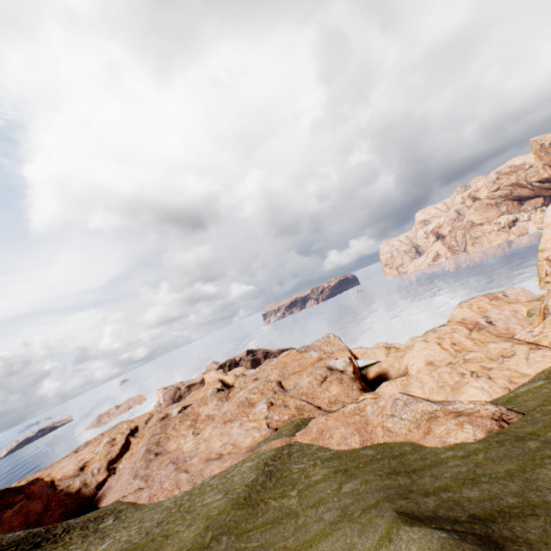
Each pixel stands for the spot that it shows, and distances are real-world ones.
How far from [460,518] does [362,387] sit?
32.6m

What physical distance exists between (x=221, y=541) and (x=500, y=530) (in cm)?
1288

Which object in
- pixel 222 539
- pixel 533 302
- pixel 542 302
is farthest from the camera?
pixel 533 302

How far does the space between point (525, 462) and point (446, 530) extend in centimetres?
750

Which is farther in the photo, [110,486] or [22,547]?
[110,486]

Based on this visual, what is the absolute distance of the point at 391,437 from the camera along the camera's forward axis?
20.3 metres

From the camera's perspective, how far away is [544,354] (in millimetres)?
23094

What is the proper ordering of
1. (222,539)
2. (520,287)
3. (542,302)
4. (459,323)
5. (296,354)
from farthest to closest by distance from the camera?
1. (520,287)
2. (296,354)
3. (459,323)
4. (542,302)
5. (222,539)

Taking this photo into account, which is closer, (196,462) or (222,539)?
(222,539)

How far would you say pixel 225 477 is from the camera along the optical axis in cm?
2473

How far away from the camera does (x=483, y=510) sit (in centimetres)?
894

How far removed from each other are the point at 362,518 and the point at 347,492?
3716 millimetres

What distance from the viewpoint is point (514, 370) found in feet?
76.0

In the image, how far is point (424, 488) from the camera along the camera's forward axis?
38.7ft

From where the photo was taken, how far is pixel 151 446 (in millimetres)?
44531

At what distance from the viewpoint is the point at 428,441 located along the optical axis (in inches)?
698

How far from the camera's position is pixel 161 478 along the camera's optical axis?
31953 mm

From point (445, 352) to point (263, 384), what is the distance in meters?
29.2

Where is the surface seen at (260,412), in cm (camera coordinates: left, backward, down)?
(213, -3897, 1942)

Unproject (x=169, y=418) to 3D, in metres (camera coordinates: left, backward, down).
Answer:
(21.19, -54.91, 28.57)

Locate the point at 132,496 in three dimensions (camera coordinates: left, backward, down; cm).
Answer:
(1709, -3284, 2633)

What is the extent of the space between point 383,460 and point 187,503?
1694cm
